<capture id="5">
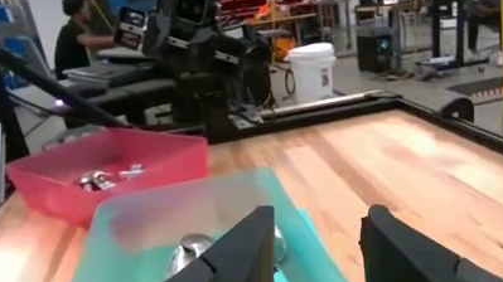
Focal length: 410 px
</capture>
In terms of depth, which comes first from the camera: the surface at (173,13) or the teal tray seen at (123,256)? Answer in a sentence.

For the surface at (173,13) versus the teal tray seen at (123,256), closer to the camera is the teal tray seen at (123,256).

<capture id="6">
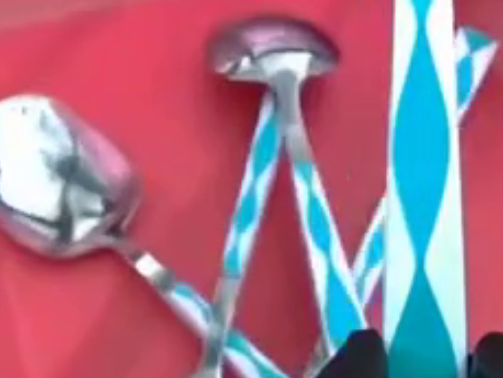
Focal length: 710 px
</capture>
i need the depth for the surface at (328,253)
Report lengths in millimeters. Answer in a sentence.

The distance from the camera to the surface at (328,253) is 172mm.

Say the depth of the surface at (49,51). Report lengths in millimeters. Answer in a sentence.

Measured from the camera, the surface at (49,51) is 243mm away.

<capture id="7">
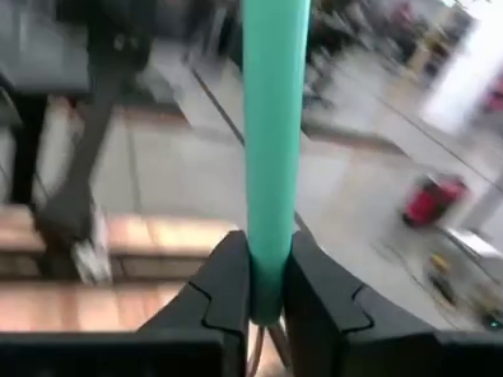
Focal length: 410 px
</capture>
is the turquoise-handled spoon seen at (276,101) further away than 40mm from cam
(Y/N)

Y

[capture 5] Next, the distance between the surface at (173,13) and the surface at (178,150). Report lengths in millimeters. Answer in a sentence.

The surface at (178,150) lies at a distance from the surface at (173,13) of about 196mm.

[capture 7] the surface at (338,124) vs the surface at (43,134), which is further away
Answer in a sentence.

Between the surface at (338,124) and the surface at (43,134), the greater distance from the camera belongs to the surface at (338,124).

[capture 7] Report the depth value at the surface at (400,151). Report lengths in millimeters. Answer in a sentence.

The surface at (400,151) has a depth from the camera of 4705mm.

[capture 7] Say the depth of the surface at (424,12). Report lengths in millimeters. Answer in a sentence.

The z-distance from the camera to the surface at (424,12) is 5052mm.

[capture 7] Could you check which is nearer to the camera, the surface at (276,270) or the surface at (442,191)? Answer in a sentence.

When the surface at (276,270) and the surface at (442,191) are compared by distance to the camera, the closer is the surface at (276,270).

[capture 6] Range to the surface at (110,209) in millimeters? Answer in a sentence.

The estimated depth of the surface at (110,209) from the camera is 188mm.

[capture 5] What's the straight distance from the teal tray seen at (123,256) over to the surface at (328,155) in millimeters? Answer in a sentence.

The surface at (328,155) lies at a distance from the teal tray seen at (123,256) of about 344mm.

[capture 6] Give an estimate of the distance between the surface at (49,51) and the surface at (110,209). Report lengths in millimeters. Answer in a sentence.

The surface at (49,51) and the surface at (110,209) are 79mm apart.

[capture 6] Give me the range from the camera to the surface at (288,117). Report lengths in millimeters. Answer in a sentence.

The range from the camera to the surface at (288,117) is 199mm.

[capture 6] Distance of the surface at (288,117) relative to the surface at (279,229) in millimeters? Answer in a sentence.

A string stretched from the surface at (279,229) to the surface at (288,117) would measure 31mm.

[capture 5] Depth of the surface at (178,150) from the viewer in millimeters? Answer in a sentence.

In camera coordinates, the surface at (178,150) has a depth of 610mm.

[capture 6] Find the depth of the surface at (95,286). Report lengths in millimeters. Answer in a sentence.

Seen from the camera, the surface at (95,286) lies at a depth of 190mm.

